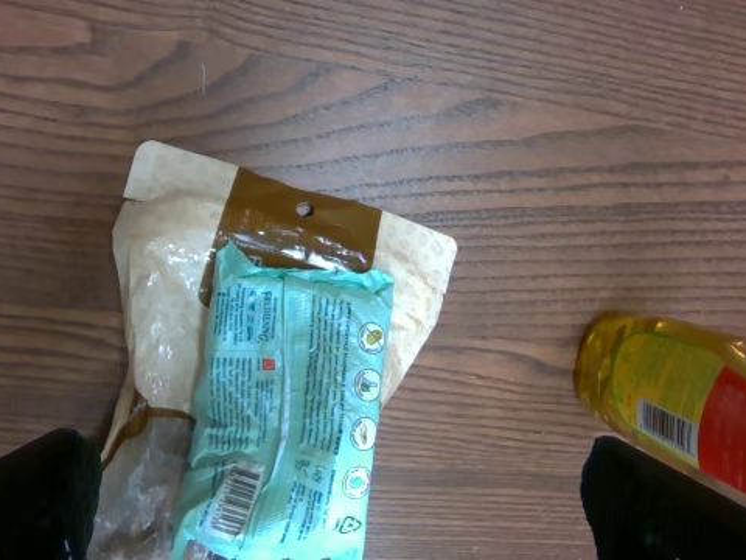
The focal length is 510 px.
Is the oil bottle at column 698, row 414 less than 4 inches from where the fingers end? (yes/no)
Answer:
no
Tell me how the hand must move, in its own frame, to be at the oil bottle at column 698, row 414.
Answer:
right by 5.9 inches, down by 2.6 inches, forward by 3.5 inches
